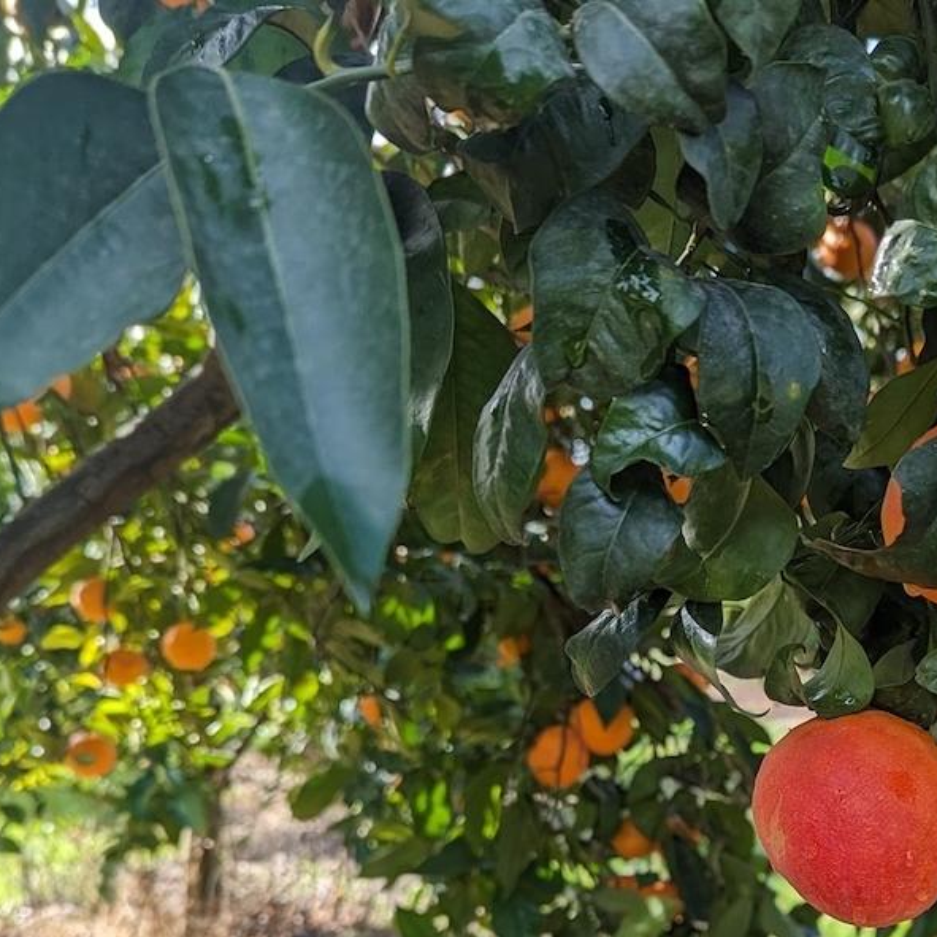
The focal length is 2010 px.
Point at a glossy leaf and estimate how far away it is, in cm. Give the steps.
Location: (314, 316)
Edge pixels: (233, 78), (367, 601)
Apparent span = √((367 − 233)² + (601 − 78)²) = 540 px
Actual span ≈ 10.9 cm
Distance from the camera = focal length × actual span / apparent span = 2010 × 10.9 / 540 = 40.6 cm
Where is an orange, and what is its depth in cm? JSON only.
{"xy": [863, 815], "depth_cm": 57.8}
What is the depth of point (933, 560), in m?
0.526
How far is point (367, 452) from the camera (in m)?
0.395
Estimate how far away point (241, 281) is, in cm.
40.5
